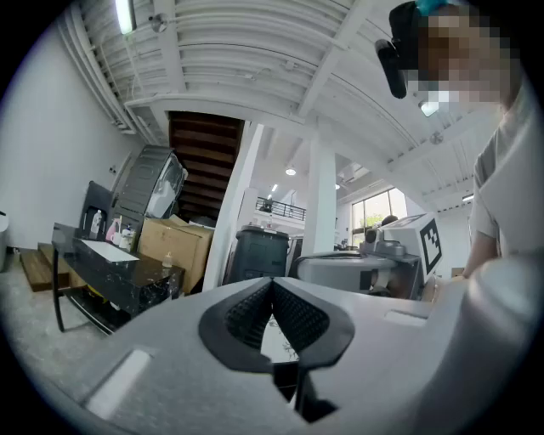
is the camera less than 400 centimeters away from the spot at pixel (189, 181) yes
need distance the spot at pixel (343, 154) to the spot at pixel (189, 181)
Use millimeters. 2882 millimeters
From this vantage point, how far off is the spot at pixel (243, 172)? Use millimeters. 1436 millimeters
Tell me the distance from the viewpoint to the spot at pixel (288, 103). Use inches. 54.8 inches
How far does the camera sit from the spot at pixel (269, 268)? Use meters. 1.245 meters
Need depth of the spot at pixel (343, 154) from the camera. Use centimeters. 169.7 centimeters
